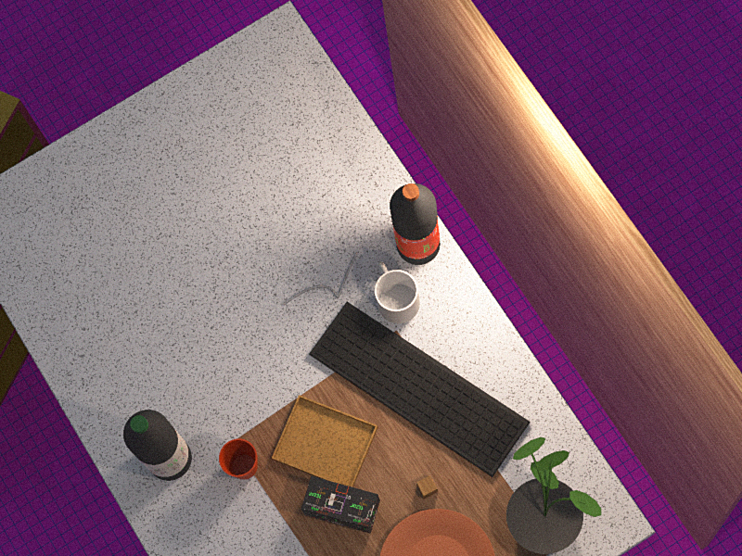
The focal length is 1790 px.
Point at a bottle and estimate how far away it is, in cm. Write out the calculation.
Location: (157, 445)
Edges: (141, 461), (174, 428)
Span in pixels = √((174 − 141)² + (461 − 428)²) = 47 px
Actual span ≈ 8.5 cm
Depth = focal length × actual span / span in pixels = 1790 × 8.5 / 47 = 323.7 cm
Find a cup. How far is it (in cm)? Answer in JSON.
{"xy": [238, 459], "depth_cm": 348.3}
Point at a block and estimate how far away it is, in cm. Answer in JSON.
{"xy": [427, 486], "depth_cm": 341.4}
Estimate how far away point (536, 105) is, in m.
3.325
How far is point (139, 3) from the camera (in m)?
4.837
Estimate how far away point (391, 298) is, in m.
3.559
